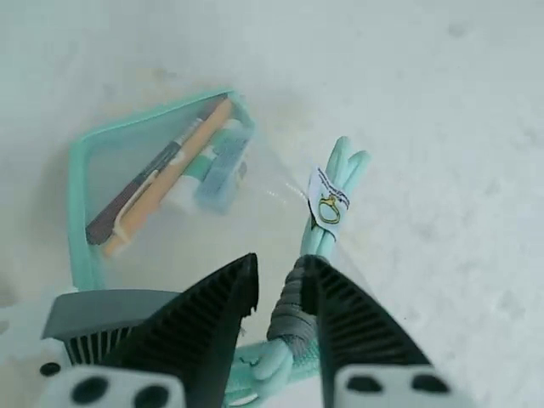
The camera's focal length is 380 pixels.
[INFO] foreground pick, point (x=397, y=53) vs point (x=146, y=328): point (x=146, y=328)
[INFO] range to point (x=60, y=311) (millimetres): 148
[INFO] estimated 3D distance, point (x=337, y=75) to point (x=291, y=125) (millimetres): 57
